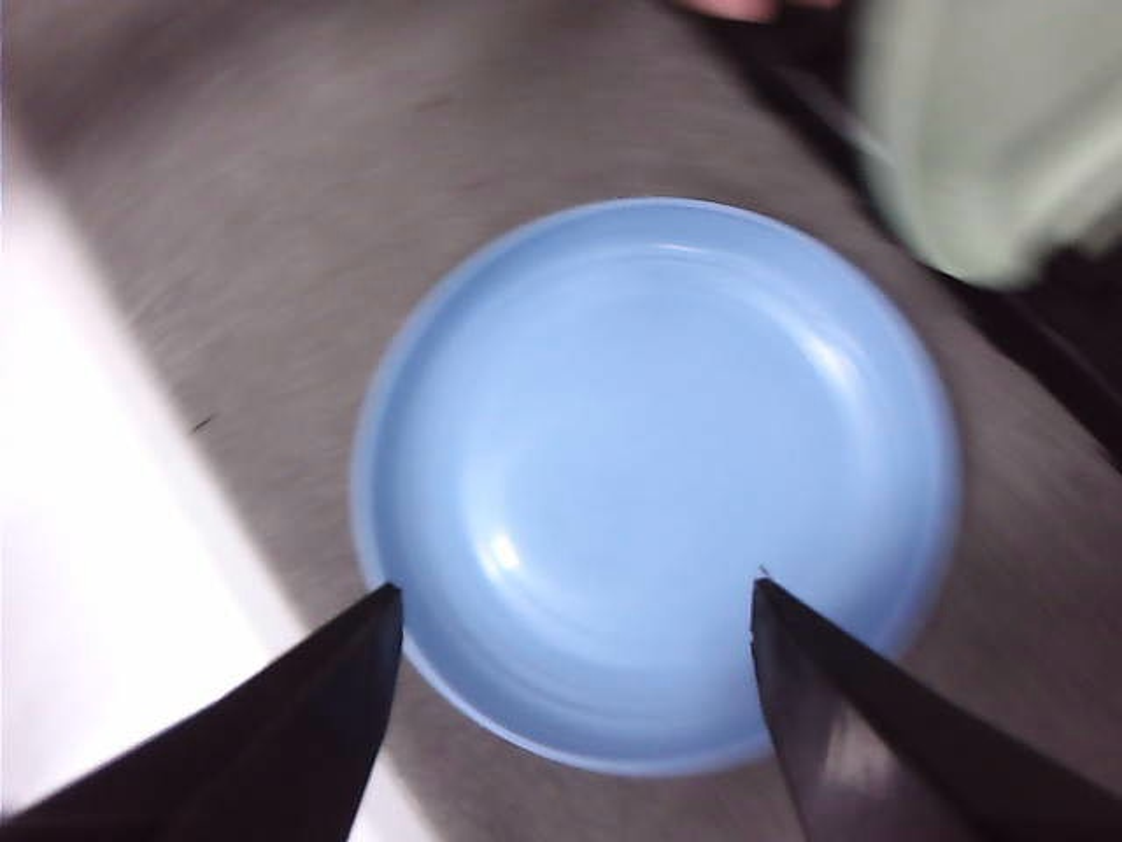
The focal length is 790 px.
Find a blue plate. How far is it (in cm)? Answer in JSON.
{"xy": [656, 402], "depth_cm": 29.2}
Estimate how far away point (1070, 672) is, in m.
0.266
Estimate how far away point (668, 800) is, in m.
0.266
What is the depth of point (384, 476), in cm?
27.9
